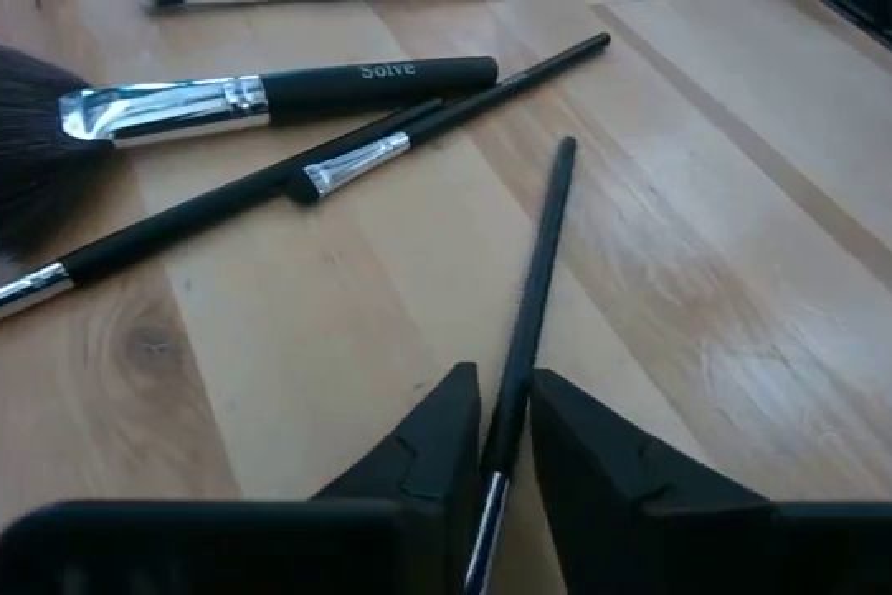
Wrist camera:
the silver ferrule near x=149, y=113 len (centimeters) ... 4
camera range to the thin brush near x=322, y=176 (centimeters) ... 11
